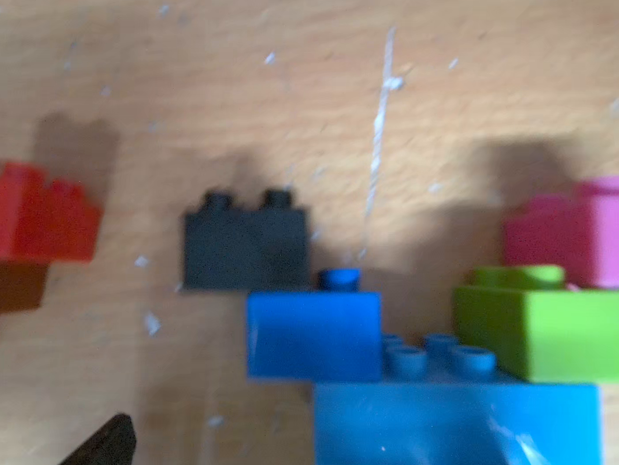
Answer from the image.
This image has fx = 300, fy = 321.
### Is the lego seen at [450, 417] less than 4 centimeters from the gripper's fingertips? (yes/no)
no

